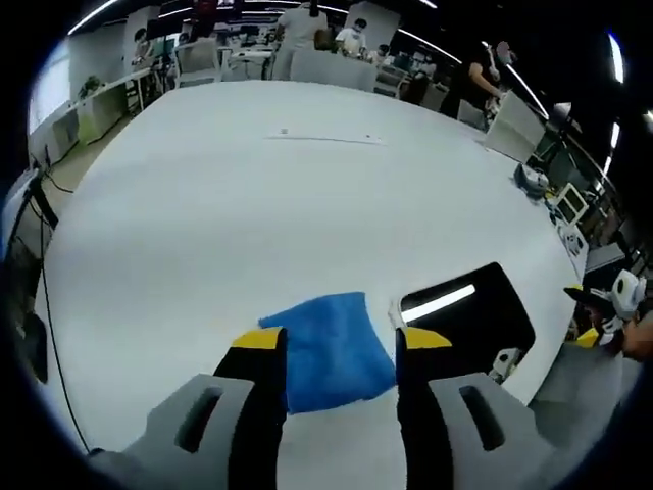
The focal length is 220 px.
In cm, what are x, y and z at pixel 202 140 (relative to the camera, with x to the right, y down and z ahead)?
(-27.6, -21.1, 35.4)

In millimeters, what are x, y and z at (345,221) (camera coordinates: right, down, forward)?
(13, -26, 275)

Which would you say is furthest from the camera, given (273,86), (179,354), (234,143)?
(273,86)

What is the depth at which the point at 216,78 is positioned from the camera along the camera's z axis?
1.33 metres

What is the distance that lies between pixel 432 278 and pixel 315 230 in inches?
6.06

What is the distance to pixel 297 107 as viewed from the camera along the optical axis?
1.762ft

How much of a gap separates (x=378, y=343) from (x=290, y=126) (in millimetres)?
469

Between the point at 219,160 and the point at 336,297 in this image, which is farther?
the point at 219,160

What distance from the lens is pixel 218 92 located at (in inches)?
23.22

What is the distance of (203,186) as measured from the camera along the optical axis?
0.27m

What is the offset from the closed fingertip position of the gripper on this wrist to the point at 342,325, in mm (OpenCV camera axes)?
(9, 16, 40)

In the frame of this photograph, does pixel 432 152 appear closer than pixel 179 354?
No

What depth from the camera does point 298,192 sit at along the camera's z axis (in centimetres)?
29.3

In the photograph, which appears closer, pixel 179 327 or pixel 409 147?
pixel 179 327

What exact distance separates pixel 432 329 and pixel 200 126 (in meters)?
0.61

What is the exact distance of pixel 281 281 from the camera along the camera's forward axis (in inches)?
8.08

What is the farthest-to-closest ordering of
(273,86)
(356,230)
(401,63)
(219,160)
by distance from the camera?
1. (401,63)
2. (273,86)
3. (219,160)
4. (356,230)

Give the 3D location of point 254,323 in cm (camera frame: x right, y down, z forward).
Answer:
(-7.2, 7.3, 17.5)

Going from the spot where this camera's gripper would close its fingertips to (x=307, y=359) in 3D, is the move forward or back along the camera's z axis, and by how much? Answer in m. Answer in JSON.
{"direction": "forward", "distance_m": 0.025}

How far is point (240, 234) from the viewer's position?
23.1cm

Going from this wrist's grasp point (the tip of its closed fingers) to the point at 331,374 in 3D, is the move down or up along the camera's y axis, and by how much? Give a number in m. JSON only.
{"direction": "down", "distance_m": 0.050}

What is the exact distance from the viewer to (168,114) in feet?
1.41

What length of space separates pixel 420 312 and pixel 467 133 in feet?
3.95

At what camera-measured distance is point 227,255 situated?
21.2 centimetres

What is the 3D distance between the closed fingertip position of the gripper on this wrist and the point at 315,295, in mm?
80

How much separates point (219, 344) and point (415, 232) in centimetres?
27.5

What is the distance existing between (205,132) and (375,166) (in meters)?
0.38
